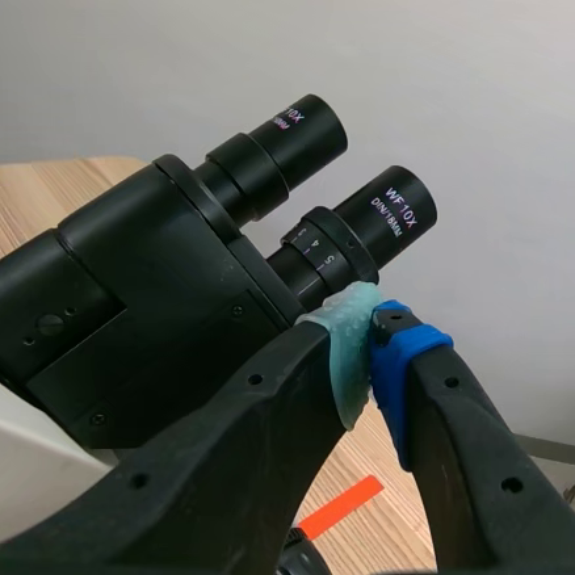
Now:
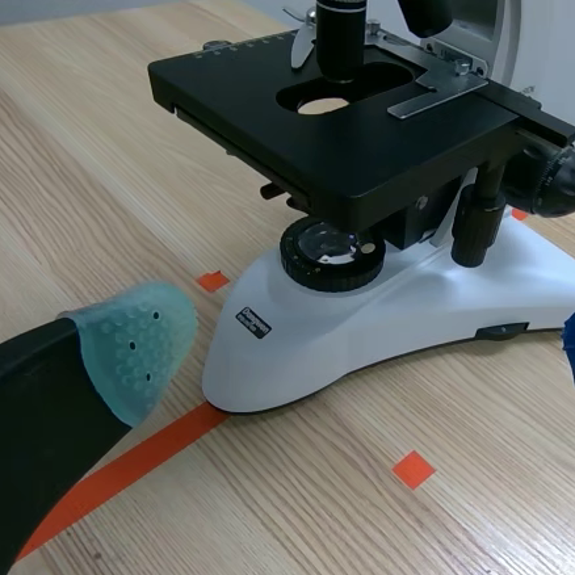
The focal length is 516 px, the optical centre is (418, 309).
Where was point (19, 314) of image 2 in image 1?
out of view
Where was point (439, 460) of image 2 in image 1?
out of view
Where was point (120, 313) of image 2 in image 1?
moved
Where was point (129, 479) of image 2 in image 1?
out of view
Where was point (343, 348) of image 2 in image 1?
out of view
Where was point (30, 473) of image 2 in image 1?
on the gripper
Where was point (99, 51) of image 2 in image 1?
out of view
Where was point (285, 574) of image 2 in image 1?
out of view
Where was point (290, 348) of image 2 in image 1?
out of view
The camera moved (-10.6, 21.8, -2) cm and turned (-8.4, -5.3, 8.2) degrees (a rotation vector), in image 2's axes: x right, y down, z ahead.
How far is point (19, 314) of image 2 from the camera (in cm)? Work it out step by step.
In image 1: out of view, so can't triangulate
Depth ≈ 35.3 cm
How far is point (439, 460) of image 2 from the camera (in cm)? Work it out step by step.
In image 1: out of view, so can't triangulate
Depth ≈ 32.2 cm
